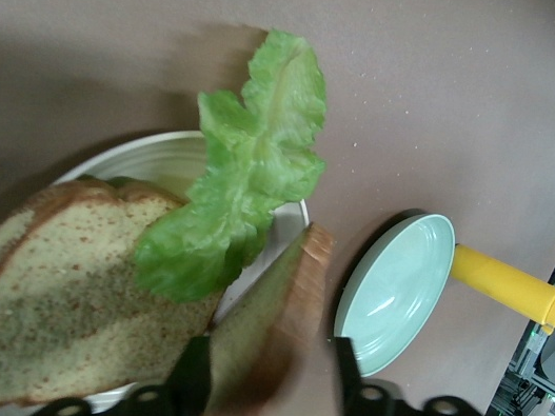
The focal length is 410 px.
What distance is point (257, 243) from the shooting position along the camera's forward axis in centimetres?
28.0

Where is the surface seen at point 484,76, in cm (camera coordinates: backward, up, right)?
(-44.4, 14.8, 23.4)

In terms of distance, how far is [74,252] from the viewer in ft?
0.59

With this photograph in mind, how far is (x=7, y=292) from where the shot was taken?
16.7 cm

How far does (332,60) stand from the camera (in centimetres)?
28.7

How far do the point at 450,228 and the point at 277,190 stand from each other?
0.29 m

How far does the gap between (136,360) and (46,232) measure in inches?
4.22

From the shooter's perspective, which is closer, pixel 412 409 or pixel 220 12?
pixel 412 409

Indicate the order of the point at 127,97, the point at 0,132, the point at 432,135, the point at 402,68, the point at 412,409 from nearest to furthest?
the point at 412,409, the point at 0,132, the point at 127,97, the point at 402,68, the point at 432,135

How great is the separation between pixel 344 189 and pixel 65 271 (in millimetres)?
232

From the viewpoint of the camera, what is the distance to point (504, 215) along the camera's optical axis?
2.207ft

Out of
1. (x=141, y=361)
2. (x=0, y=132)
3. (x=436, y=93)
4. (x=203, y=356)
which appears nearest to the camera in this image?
(x=203, y=356)

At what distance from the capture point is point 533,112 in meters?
0.58

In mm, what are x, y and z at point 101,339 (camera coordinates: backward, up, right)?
(-213, -67, -90)

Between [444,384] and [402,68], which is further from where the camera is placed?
[444,384]

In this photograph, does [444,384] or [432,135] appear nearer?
[432,135]

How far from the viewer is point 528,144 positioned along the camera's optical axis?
0.62 metres

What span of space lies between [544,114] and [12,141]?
2.309 ft

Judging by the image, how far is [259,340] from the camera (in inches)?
5.88

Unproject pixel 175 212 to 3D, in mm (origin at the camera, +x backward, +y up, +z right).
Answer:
(-207, -2, -51)

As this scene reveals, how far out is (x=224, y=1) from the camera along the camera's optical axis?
22.1cm

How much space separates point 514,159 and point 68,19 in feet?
2.04

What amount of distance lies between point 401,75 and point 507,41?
0.20m
